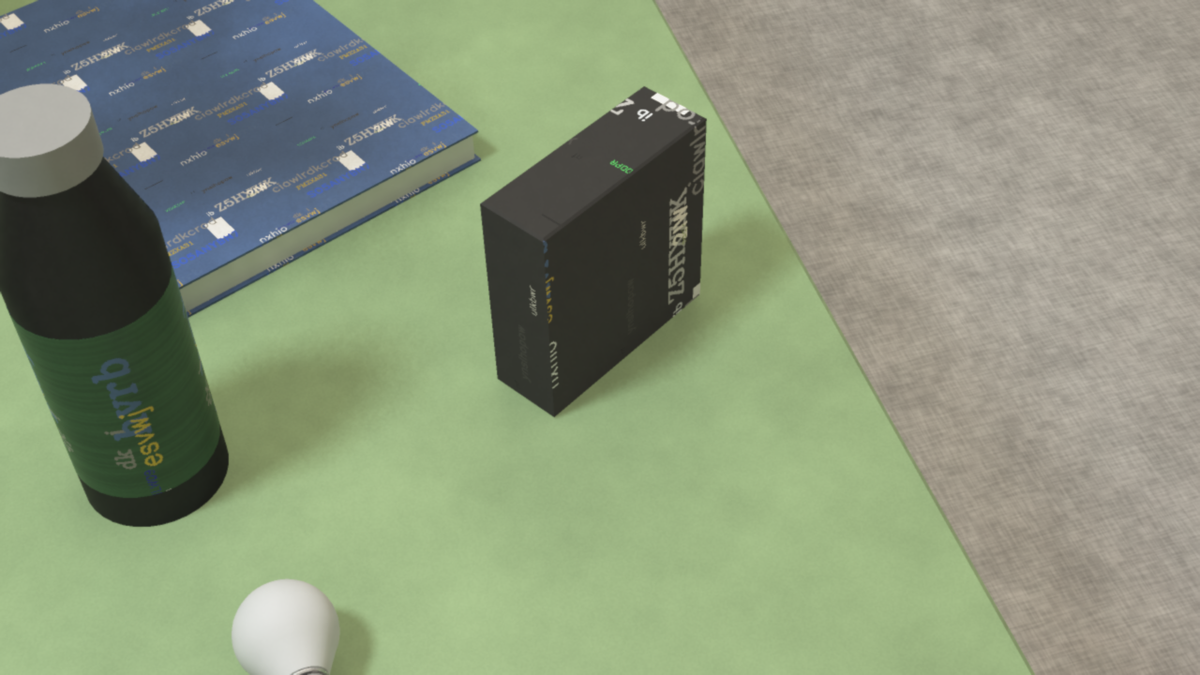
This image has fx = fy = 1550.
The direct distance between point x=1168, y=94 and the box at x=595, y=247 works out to 149.6cm.
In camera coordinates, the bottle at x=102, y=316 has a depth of 41.8cm.
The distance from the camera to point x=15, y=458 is 50.3cm.
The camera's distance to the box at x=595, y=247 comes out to 47.7cm.
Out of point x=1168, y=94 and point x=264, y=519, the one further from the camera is point x=1168, y=94.
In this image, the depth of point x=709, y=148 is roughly 60.4cm.
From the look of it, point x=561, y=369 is 49.8cm from the camera.
